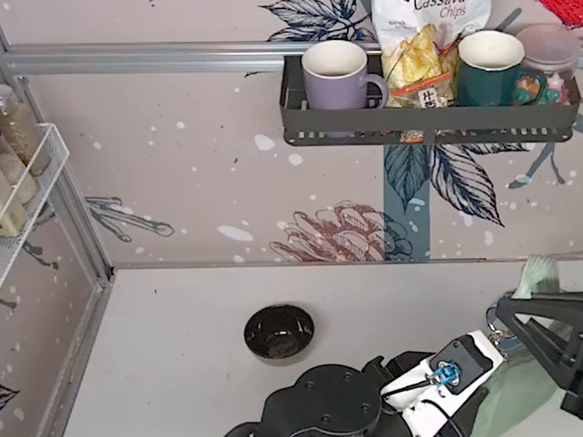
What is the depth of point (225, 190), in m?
1.157
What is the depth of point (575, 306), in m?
0.465
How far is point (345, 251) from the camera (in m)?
1.263
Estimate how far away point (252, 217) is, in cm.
121.4
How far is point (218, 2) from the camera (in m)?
0.920
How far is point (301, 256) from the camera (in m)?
1.264
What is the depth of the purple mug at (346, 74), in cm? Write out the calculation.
Opposite edges: (346, 40), (346, 109)
True size ≈ 9.0 cm
Size in pixels = 109 − 40 = 69 px
Focal length ≈ 660 px
Distance from the camera = focal length × true size ÷ size in pixels = 660 × 9.0 ÷ 69 = 86.1 cm
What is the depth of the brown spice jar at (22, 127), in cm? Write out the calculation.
Opposite edges: (0, 84), (43, 170)
True size ≈ 12.0 cm
Size in pixels = √((43 − 0)² + (170 − 84)²) = 96 px
Distance from the camera = focal length × true size ÷ size in pixels = 660 × 12.0 ÷ 96 = 82.5 cm
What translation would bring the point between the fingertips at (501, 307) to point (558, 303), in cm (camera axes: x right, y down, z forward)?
3.5, -0.2, -2.8
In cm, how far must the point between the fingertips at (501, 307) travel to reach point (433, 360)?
8.0
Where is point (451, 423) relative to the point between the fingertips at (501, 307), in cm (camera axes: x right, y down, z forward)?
-3.8, 9.1, 1.0
